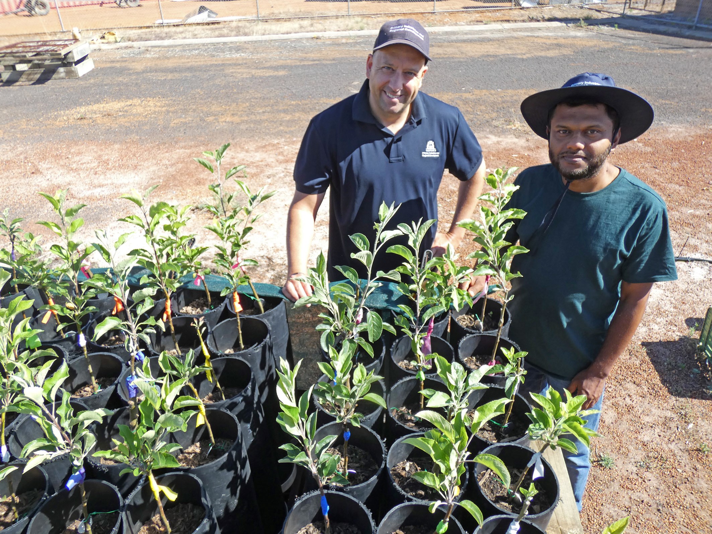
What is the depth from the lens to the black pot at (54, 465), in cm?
178.7
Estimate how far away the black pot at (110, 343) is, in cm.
230.7
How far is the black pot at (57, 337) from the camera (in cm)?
246.3
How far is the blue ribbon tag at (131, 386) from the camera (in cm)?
185.5
